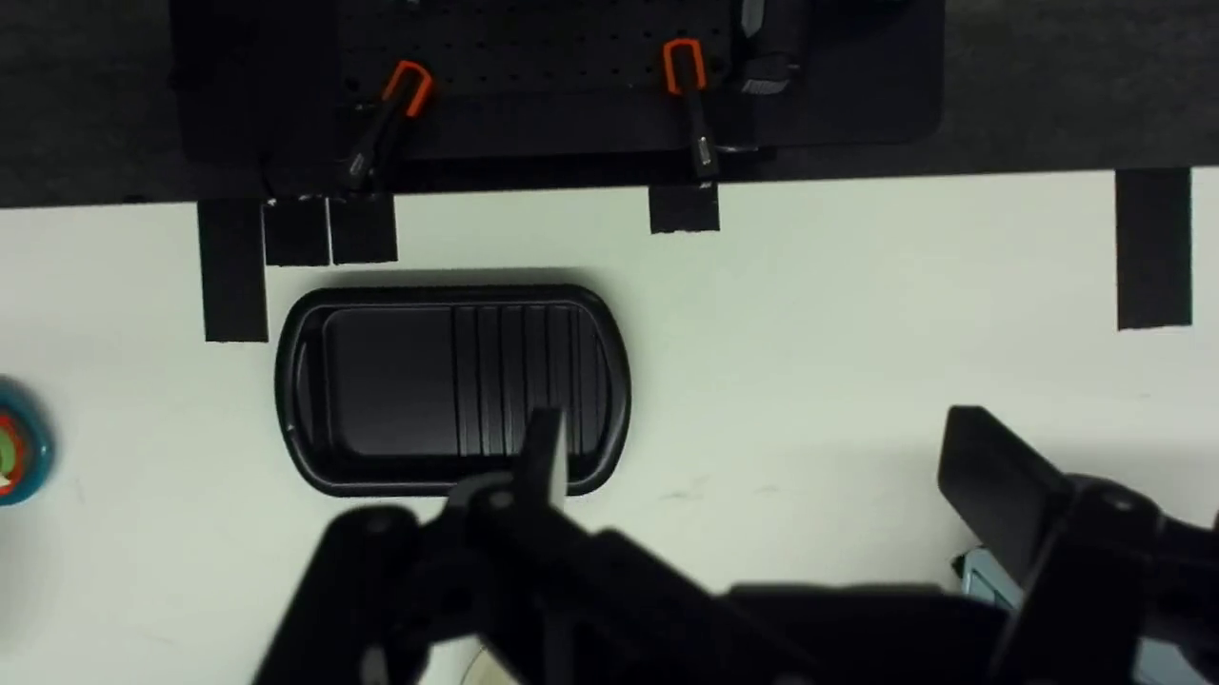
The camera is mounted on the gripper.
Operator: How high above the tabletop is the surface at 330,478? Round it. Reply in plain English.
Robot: Its height is 3 cm.
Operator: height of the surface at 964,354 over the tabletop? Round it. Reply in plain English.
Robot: Its height is 0 cm.
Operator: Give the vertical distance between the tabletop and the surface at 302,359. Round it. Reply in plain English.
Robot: It's 2 cm up.
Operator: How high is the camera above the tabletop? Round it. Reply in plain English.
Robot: It's 52 cm up.
